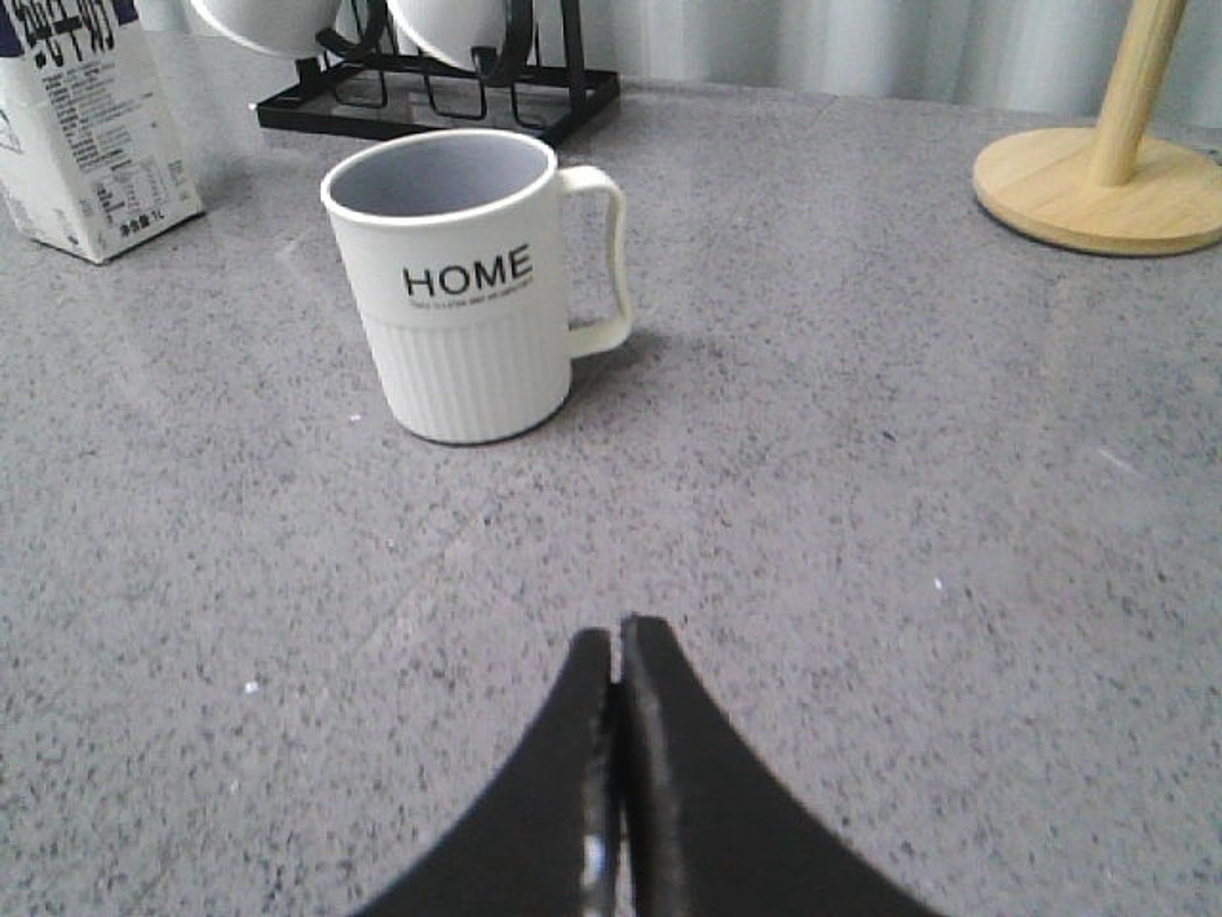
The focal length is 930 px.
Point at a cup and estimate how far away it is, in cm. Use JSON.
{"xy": [447, 249], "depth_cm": 29.1}
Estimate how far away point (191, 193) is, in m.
0.544
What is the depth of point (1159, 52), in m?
0.414
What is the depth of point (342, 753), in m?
0.253
